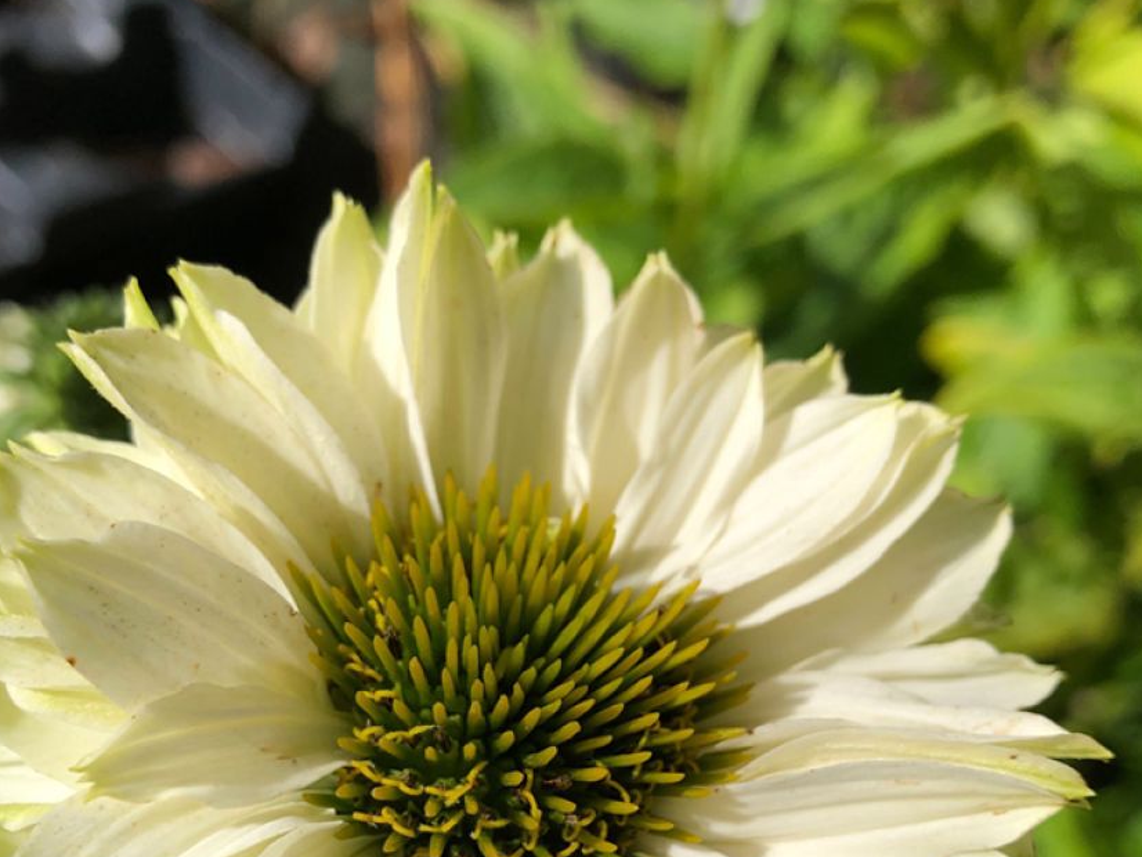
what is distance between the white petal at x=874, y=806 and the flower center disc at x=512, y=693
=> 0.028 m
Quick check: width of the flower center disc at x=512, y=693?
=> 0.032 m
